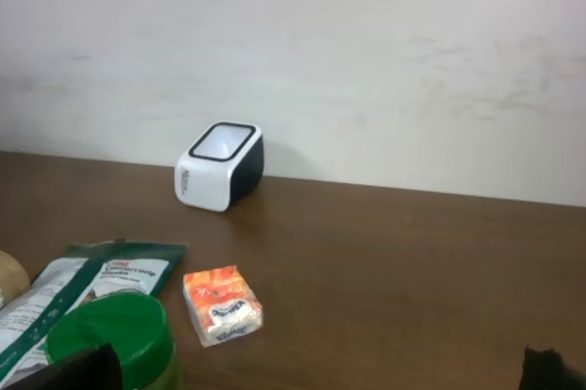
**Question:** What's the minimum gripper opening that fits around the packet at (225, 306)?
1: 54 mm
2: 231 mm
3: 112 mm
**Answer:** 1

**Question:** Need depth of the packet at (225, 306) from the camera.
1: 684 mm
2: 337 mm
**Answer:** 2

